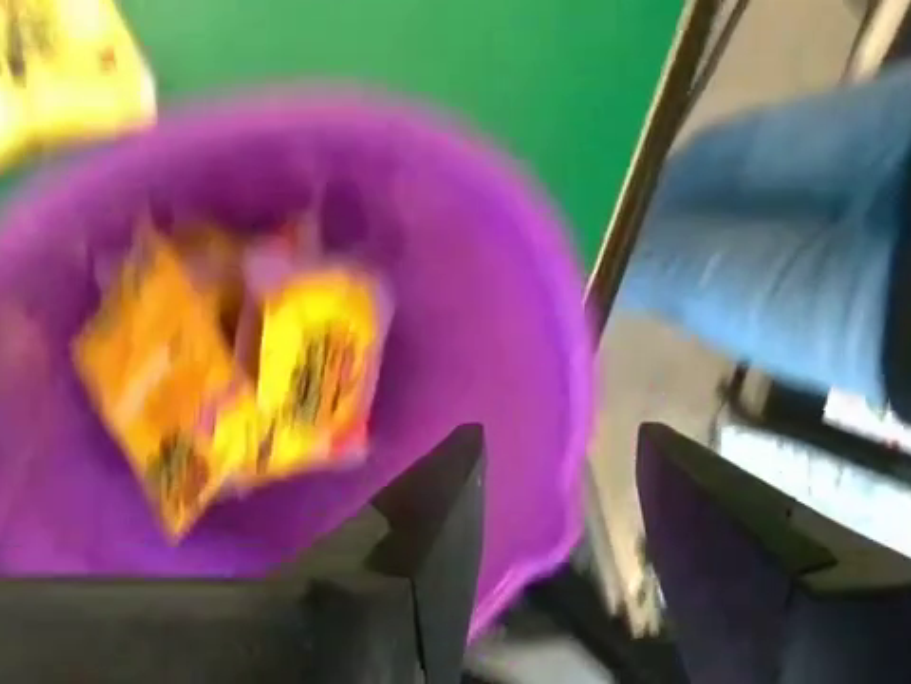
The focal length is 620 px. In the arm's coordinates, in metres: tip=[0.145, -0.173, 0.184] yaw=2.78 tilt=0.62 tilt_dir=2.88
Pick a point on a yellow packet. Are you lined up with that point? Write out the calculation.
Yellow packet: at (169, 388)
Spot straight below the gripper: (348, 328)
Offset right in the picture ≈ -0.051 m
Offset up in the picture ≈ -0.012 m
Picture right, in the arm's axes = (cos(yaw), sin(yaw)) = (cos(2.78), sin(2.78)) = (-0.935, 0.354)
Picture up, in the arm's axes = (-sin(yaw), cos(yaw)) = (-0.354, -0.935)
Move = offset right × picture right + offset up × picture up = -0.051 × (-0.935, 0.354) + (-0.012) × (-0.354, -0.935) = (0.052, -0.007) m
New position = tip + move = (0.145, -0.173) + (0.052, -0.007) = (0.197, -0.180) m
Distance to move = √(0.052² + (-0.007)²) = 0.052 m
Lined up (within 0.02 m)? 0.052 ≥ 0.02, so no
